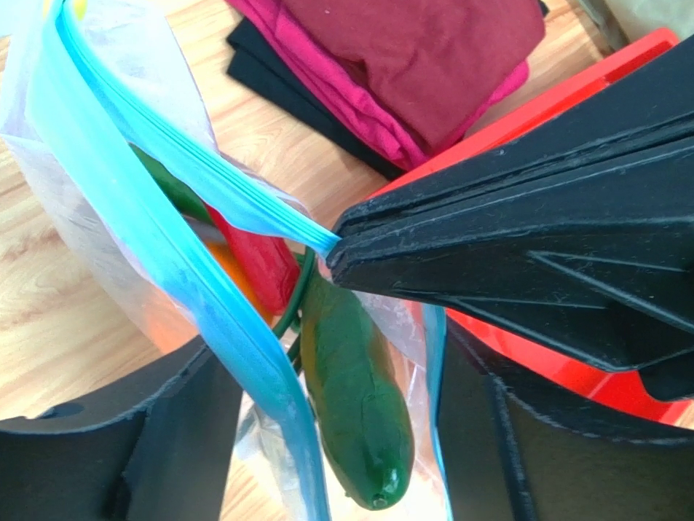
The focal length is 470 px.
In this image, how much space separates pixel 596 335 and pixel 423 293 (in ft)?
0.158

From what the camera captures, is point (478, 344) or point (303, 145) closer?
point (478, 344)

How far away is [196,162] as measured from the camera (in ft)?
0.314

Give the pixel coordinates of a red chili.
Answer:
[257, 260]

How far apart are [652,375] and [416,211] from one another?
77 millimetres

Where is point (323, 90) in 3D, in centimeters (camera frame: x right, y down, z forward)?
(-1.9, -13.6, 37.9)

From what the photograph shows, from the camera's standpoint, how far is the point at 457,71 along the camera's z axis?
0.411m

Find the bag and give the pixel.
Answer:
(76, 205)

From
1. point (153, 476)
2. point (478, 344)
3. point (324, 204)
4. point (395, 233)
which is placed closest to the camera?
point (153, 476)

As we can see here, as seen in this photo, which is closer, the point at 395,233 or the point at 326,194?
the point at 395,233

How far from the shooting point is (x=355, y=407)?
0.111 metres

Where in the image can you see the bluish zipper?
[153,217]

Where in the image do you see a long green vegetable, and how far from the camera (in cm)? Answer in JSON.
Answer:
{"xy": [355, 392], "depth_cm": 11.3}

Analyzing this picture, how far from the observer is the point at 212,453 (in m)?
0.103

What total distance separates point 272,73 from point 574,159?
34.1 cm

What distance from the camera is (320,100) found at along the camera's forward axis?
0.386 m

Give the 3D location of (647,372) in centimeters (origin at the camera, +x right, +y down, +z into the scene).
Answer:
(7.6, 2.8, 11.9)

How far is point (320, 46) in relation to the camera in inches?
14.59

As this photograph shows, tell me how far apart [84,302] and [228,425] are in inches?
9.68

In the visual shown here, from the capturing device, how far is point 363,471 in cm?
10.6

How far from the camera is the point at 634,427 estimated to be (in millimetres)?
67
